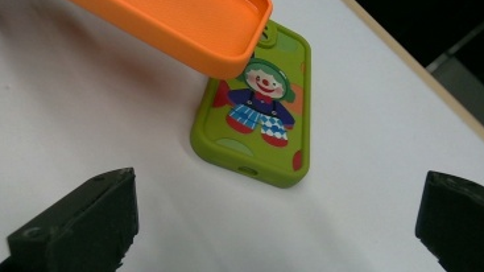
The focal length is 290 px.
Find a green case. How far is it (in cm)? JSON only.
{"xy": [251, 130], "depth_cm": 17.5}
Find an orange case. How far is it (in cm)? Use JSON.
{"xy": [206, 29], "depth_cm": 13.3}
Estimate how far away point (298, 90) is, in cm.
21.5
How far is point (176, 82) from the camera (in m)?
0.184
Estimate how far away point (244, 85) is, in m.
0.193
